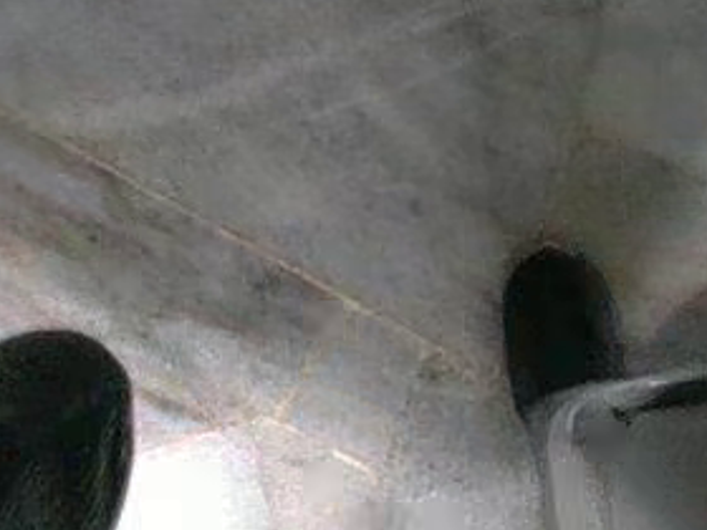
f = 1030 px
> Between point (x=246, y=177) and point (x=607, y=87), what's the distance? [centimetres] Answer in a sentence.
I'd say 22.7 cm.
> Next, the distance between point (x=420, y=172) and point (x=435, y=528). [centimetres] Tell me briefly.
23.2 cm or so.
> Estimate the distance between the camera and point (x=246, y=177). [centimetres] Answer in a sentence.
The depth is 65.5 cm.
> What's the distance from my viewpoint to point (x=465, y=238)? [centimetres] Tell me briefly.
Roughly 64.4 cm from the viewpoint.
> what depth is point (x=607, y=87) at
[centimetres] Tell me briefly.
Approximately 62.3 cm.
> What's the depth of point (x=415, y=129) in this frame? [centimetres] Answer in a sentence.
Its depth is about 63.9 cm.
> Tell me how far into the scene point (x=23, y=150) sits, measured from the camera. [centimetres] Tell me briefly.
Somewhere near 67.4 cm.
